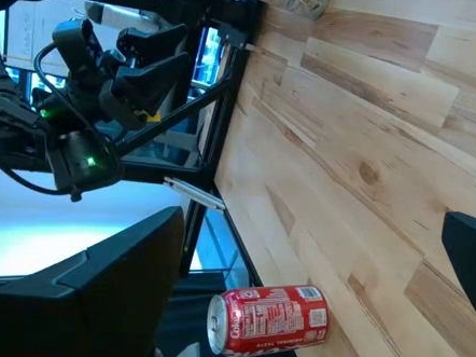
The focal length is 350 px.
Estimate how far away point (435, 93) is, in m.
0.304
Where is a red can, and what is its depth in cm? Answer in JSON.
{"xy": [266, 320], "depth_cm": 34.7}
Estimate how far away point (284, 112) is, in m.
0.549
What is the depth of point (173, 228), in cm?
9.6
